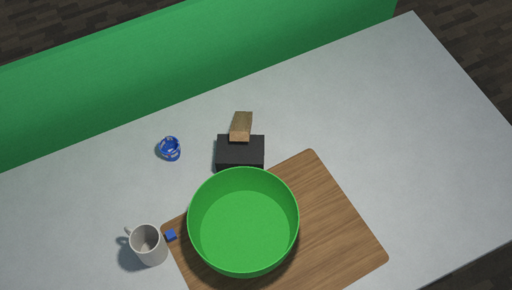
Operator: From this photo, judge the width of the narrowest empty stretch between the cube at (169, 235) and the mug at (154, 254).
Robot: approximately 0.8 centimeters
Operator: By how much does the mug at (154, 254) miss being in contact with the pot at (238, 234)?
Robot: approximately 6.1 centimeters
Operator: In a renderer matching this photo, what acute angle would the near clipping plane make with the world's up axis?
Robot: approximately 61°
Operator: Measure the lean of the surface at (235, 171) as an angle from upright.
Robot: approximately 2°
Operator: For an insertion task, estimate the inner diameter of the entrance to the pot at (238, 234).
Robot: approximately 24.7 centimeters
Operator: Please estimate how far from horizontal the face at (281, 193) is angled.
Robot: approximately 82°
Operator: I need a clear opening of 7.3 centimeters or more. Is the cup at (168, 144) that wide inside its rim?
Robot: no
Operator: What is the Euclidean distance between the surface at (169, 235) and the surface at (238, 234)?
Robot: approximately 16.3 centimeters
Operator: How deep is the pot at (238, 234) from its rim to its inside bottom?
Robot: approximately 10.1 centimeters
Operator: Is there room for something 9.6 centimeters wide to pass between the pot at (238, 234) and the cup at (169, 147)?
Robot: yes
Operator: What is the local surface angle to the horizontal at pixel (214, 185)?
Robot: approximately 84°
